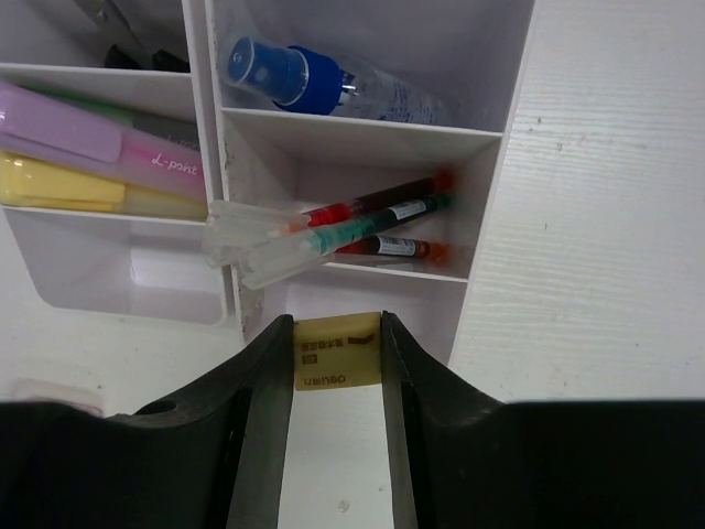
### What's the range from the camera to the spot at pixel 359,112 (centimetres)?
17.1 centimetres

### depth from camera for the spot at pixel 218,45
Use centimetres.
13.4 centimetres

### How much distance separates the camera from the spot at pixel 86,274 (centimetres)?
22.9 centimetres

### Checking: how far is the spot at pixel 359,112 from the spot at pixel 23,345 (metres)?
0.271 metres

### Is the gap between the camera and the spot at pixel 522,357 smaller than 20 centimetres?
no

